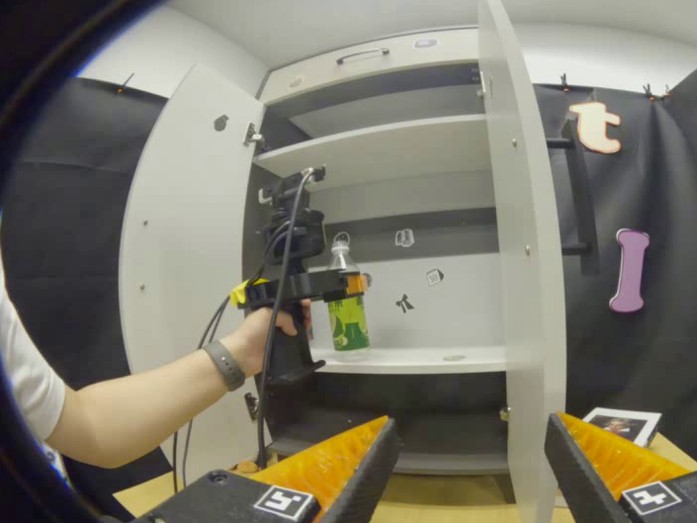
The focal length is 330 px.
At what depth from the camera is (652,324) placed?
0.625 m

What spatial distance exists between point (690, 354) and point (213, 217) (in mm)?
1410

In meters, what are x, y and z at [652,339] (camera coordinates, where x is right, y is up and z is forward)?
(0.928, -0.264, 0.621)

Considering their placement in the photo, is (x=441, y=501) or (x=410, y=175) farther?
(x=410, y=175)

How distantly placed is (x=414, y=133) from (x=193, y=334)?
537 millimetres

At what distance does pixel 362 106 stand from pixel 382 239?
0.369m

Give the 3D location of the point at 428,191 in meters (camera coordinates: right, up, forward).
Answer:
(0.180, 0.191, 0.720)

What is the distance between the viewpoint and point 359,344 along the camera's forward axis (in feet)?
1.737

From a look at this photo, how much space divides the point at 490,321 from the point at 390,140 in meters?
0.484

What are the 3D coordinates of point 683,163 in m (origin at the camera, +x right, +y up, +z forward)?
(1.070, 0.462, 0.578)

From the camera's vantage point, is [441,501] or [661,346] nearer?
[441,501]

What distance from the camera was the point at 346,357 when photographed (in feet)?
1.773

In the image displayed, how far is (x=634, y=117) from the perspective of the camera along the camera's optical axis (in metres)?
0.698

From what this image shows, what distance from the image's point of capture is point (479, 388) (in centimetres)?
66.5

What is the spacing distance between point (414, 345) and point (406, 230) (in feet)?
0.999

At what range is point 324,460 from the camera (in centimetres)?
10.3

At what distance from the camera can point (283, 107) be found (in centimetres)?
65.4

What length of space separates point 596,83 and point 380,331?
1355 millimetres

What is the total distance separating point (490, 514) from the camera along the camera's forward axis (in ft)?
1.118

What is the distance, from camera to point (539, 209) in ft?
0.538
